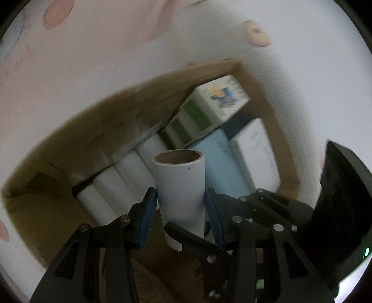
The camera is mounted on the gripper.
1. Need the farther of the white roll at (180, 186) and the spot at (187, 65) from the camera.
The spot at (187, 65)
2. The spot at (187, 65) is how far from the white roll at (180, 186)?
28.3 cm
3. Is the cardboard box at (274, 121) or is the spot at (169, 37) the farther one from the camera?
The spot at (169, 37)
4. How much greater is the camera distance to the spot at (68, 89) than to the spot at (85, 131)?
11.0 cm
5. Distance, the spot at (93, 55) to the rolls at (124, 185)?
29.5 cm
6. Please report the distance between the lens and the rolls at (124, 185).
20.2 cm
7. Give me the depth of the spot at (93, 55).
21.4 cm
